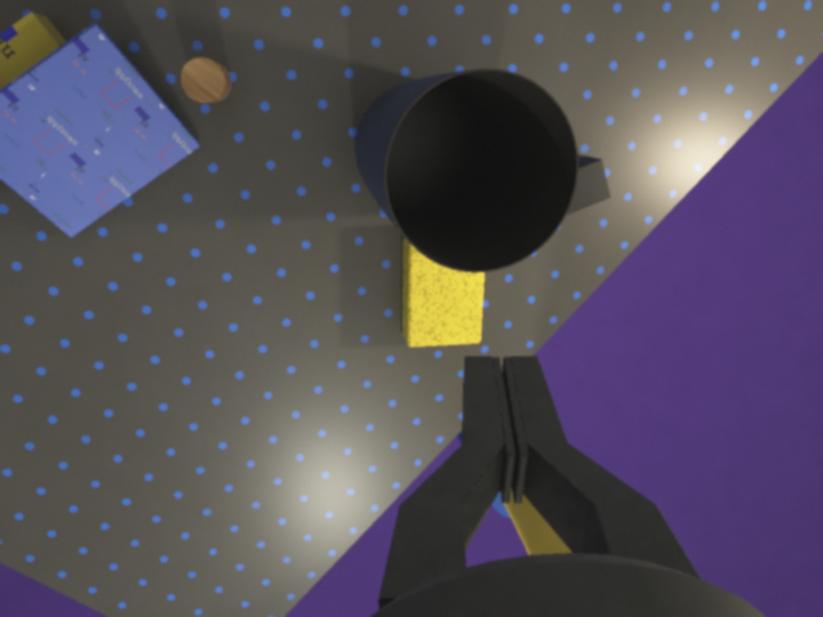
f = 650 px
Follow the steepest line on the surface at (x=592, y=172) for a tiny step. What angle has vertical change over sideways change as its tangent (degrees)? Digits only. 1
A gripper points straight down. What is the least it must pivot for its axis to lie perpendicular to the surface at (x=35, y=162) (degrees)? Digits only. 23
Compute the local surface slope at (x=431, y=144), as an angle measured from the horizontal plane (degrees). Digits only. 0
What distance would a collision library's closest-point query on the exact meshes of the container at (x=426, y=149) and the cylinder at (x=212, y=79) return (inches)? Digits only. 4.3
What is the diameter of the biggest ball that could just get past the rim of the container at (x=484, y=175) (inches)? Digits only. 4.9
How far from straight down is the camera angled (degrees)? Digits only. 21
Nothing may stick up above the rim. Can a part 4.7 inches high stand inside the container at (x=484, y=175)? Yes.
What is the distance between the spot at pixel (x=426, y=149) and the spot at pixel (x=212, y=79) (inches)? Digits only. 7.8
